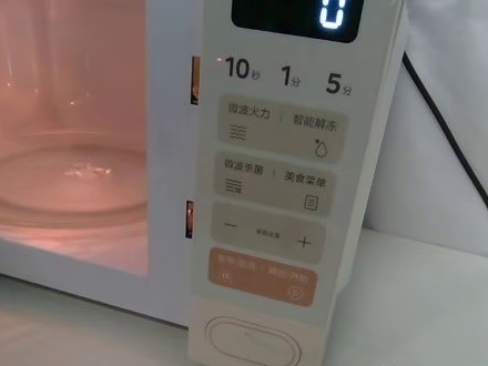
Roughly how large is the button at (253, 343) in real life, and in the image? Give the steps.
Real size ≈ 5.6 cm
Opposite edges: (207, 331), (299, 355)
Size in pixels = √((299 − 207)² + (355 − 331)²) = 95 px
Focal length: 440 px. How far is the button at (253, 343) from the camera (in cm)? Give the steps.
Distance = focal length × real size / size in pixels = 440 × 5.6 / 95 = 25.9 cm
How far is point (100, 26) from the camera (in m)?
0.501
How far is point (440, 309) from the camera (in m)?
0.389
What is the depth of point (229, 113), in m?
0.200
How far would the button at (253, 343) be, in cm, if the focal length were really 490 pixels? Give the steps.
Distance = focal length × real size / size in pixels = 490 × 5.6 / 95 = 28.9 cm
